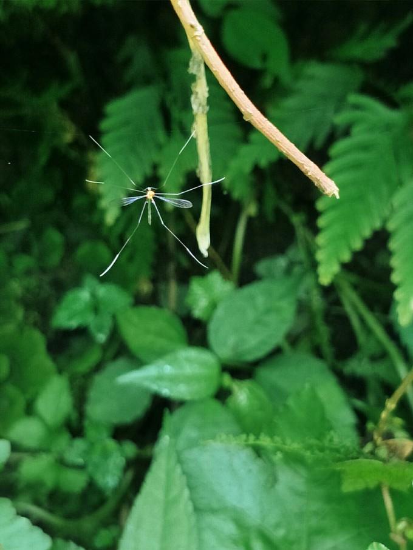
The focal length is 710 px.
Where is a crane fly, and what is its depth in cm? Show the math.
Pixel: (152, 202)
Opposite edges: (189, 136), (199, 264)
Size in the image = sqrt((199 - 189)^2 + (264 - 136)^2) = 128 px
True size ≈ 4.4 cm
Distance from the camera = focal length * true size / size in the image = 710 * 4.4 / 128 = 24.4 cm
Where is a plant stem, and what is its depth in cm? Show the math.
Pixel: (202, 145)
Opposite edges: (189, 37), (206, 256)
Size in the image = sqrt((206 - 189)^2 + (256 - 37)^2) = 220 px
True size ≈ 6.7 cm
Distance from the camera = focal length * true size / size in the image = 710 * 6.7 / 220 = 21.6 cm
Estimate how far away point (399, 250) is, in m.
0.242
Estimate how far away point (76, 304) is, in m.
0.292
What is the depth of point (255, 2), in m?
0.263
